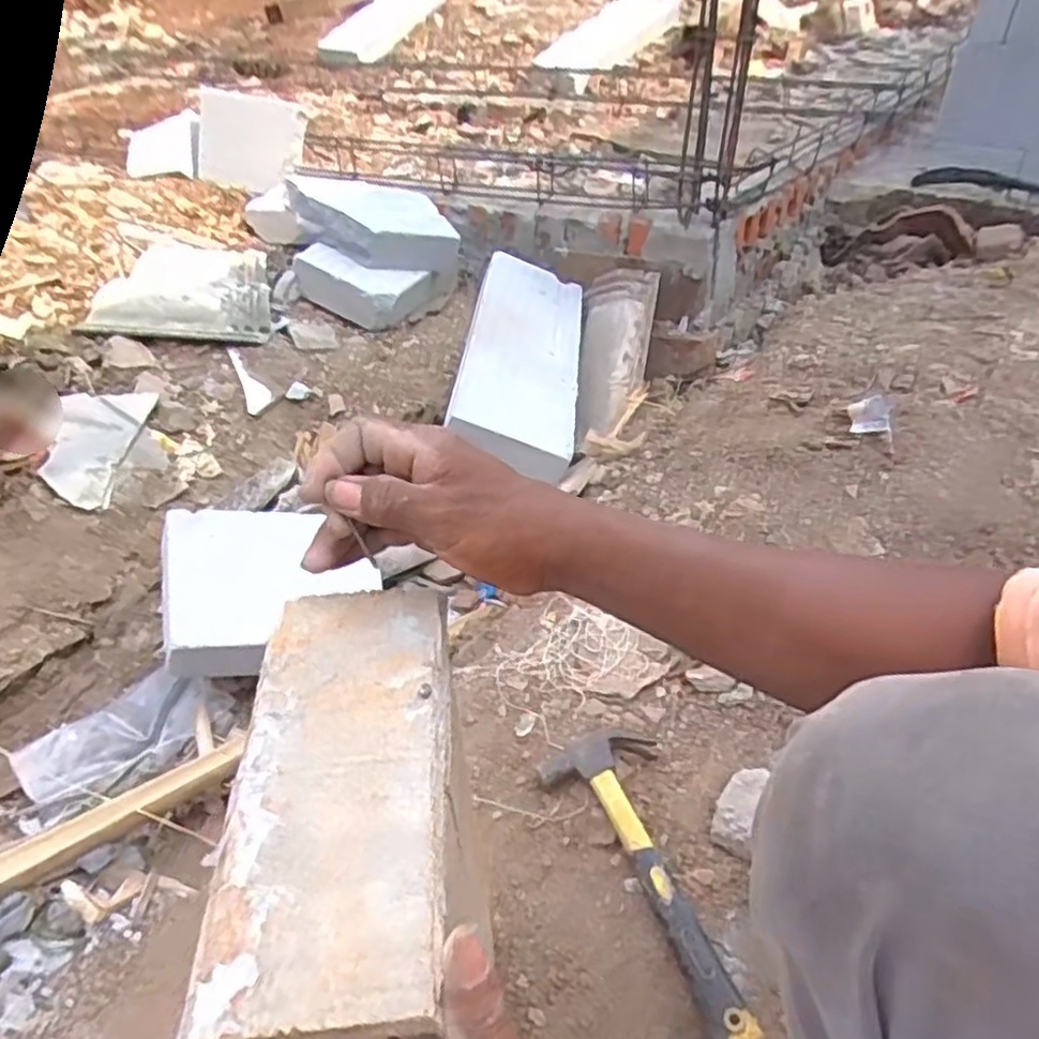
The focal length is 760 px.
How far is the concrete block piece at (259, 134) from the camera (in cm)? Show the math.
Edges: (198, 141), (304, 141)
Actual span ≈ 23.5 cm
Span in the image = 304 − 198 = 106 px
Distance = focal length × actual span / span in the image = 760 × 23.5 / 106 = 168.5 cm
